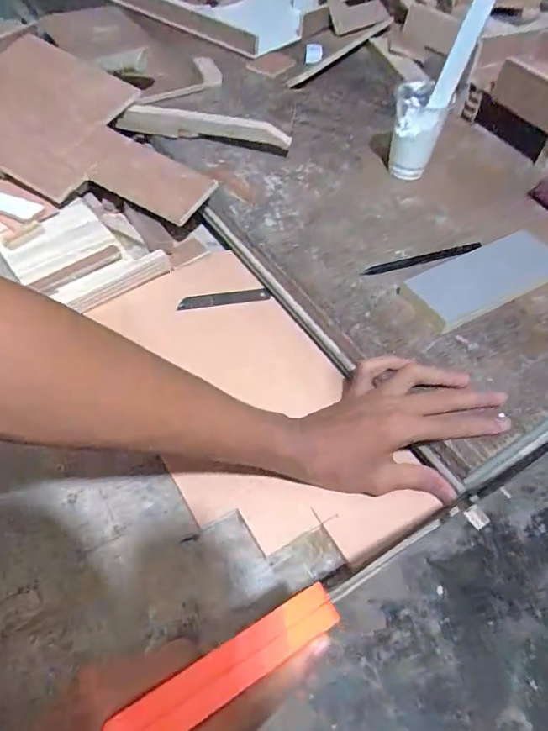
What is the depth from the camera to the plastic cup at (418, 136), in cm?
59.4
